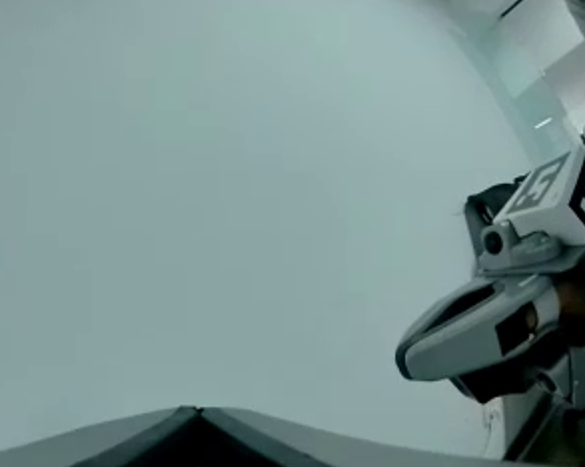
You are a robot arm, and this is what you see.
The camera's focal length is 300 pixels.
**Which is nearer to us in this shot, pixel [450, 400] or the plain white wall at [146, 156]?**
the plain white wall at [146, 156]

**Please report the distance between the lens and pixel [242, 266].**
64 centimetres

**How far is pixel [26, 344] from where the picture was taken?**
37 centimetres

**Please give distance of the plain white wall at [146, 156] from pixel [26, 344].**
47 centimetres

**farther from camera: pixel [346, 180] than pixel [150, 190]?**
yes

